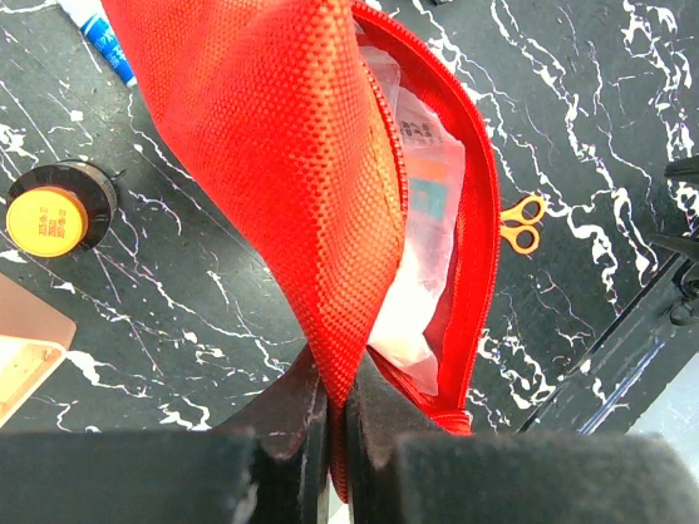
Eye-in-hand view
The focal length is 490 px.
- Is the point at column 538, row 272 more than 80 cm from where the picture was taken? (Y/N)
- N
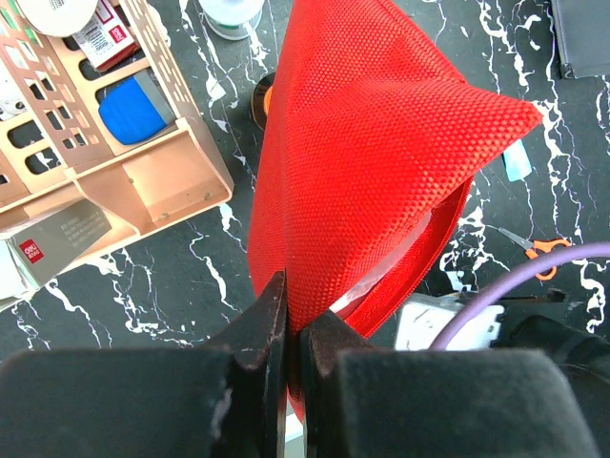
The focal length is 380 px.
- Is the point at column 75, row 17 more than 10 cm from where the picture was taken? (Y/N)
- Y
